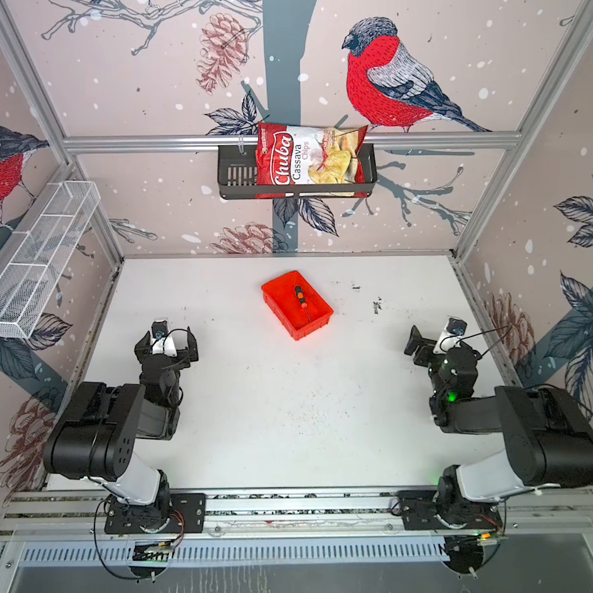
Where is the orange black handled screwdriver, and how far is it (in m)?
(299, 292), 1.098 m
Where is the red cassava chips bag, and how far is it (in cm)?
(287, 154), 89.1 cm
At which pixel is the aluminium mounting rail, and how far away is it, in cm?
(558, 511), 75.6 cm
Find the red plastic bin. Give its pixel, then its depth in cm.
(280, 296), 108.8 cm
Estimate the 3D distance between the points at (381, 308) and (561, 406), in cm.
61.4
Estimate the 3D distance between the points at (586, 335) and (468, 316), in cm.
32.0
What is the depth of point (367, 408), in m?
0.91
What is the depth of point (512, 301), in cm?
101.4
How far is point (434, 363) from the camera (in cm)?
80.9
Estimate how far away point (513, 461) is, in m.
0.48
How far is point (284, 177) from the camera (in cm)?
89.6
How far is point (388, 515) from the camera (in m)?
0.76
